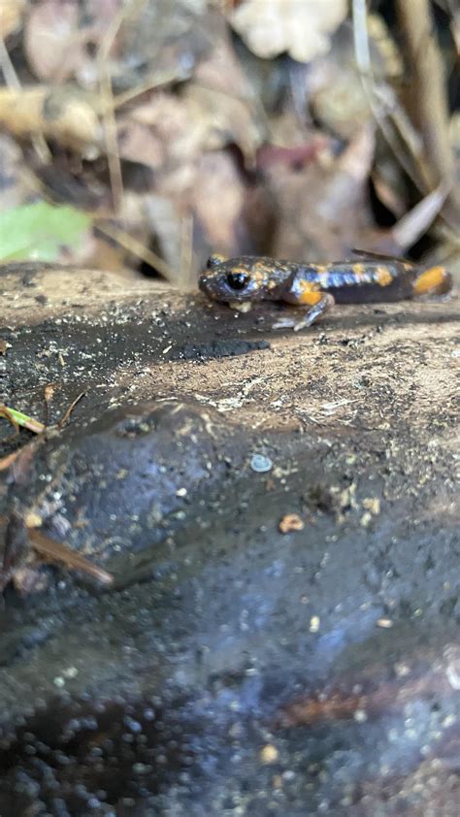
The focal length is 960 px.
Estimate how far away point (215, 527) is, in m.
0.17
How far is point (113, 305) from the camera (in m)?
0.23
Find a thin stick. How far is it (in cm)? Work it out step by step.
Position in the image: (65, 556)
Opposite edges: (28, 533), (112, 581)
Size in pixels = sqrt((112 - 28)^2 + (581 - 533)^2) = 97 px
Actual size: about 1.7 cm
Depth = focal length * actual size / size in pixels = 960 * 1.7 / 97 = 16.8 cm
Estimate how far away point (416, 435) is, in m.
0.19
